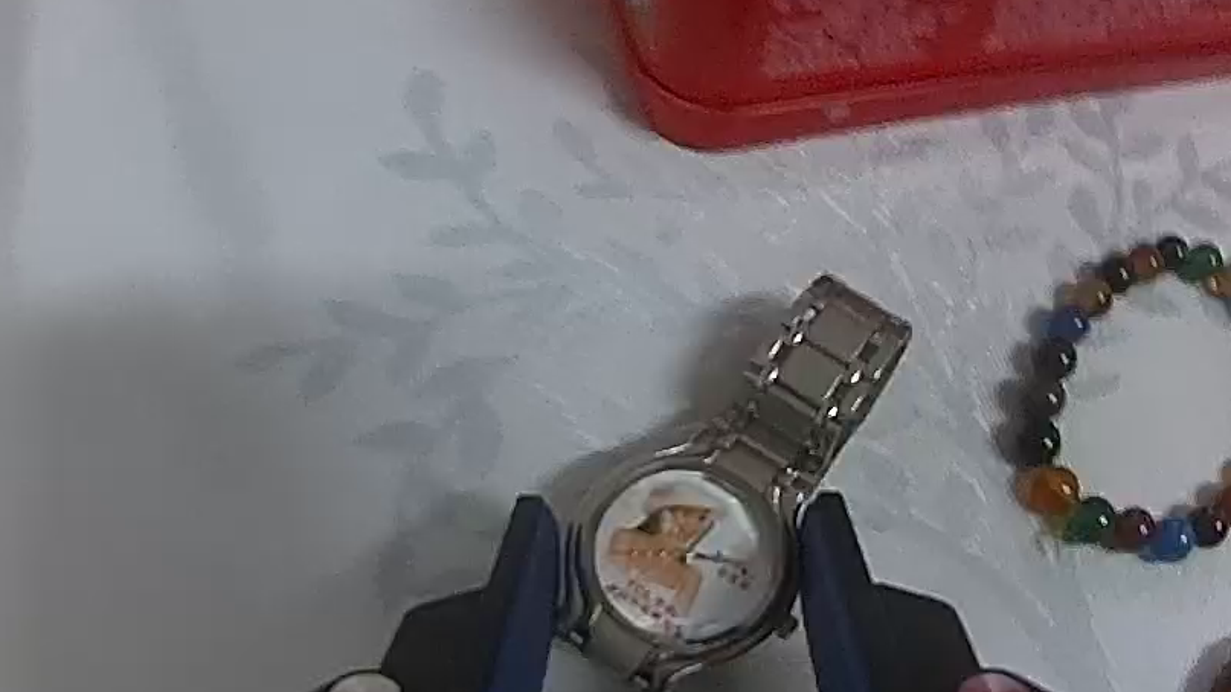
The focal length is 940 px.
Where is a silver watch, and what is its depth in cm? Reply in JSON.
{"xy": [687, 538], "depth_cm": 11.9}
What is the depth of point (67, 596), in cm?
12.5
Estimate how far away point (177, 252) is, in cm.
15.6
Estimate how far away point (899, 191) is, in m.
0.171
